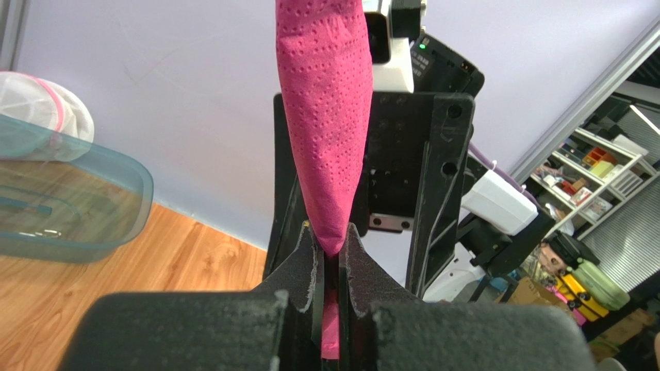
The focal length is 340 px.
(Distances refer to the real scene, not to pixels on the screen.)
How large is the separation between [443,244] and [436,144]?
0.202 ft

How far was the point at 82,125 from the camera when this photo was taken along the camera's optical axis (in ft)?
2.137

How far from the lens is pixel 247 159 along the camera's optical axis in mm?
738

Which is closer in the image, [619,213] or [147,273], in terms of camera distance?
[147,273]

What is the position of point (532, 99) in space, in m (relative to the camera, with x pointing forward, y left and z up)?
(0.717, -0.428, 0.193)

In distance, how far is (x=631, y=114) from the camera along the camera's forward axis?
4128 millimetres

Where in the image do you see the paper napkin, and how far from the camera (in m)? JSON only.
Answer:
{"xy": [326, 116], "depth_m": 0.085}

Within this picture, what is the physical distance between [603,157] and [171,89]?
15.878 ft

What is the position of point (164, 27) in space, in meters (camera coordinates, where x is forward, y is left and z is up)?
(0.614, 0.316, 0.299)

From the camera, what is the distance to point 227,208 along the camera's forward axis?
78.5 centimetres

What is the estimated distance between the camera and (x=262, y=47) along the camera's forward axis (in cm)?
63.8

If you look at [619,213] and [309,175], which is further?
[619,213]

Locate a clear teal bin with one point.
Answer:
(69, 201)

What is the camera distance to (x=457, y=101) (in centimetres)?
18.3

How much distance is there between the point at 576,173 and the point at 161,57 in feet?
15.730

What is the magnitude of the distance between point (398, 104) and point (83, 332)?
0.190 metres

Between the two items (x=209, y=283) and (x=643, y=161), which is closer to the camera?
(x=209, y=283)

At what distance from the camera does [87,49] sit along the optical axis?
62.7 centimetres

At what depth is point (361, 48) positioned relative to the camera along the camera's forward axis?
0.083 meters
